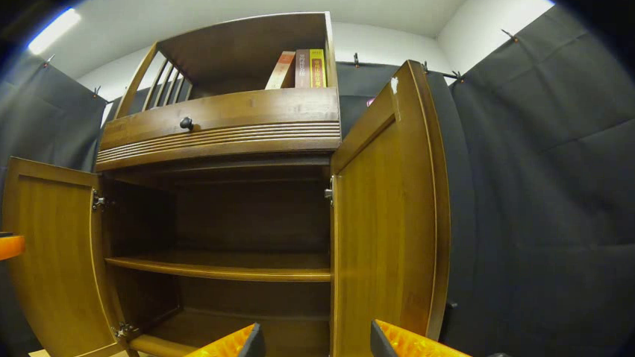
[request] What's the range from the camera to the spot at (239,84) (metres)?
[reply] 0.962 m
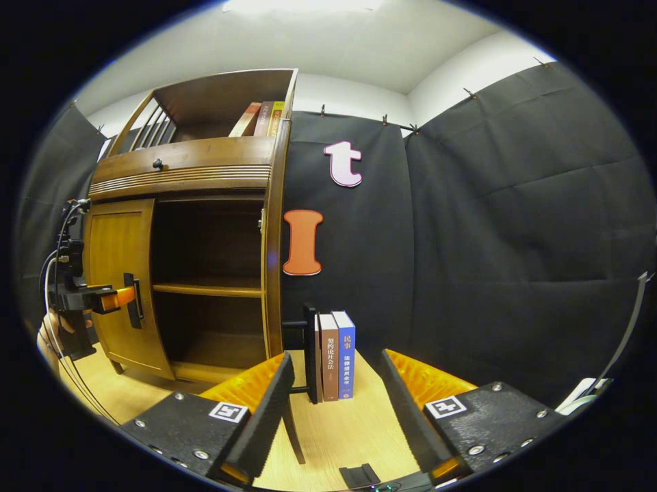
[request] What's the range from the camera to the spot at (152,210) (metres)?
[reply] 0.395 m
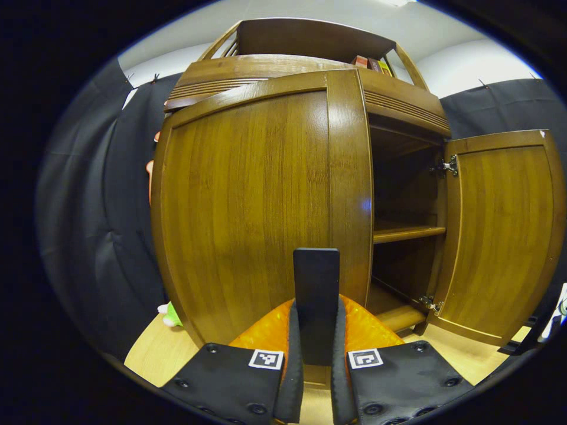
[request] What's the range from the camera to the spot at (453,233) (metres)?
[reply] 0.276 m
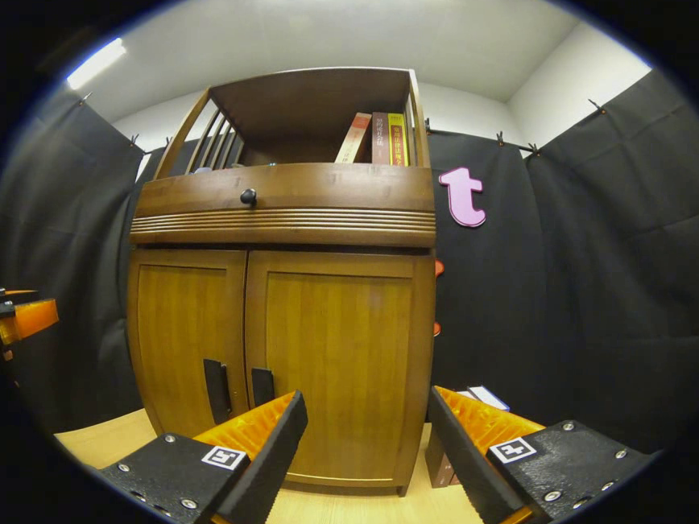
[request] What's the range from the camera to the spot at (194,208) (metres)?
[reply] 0.407 m
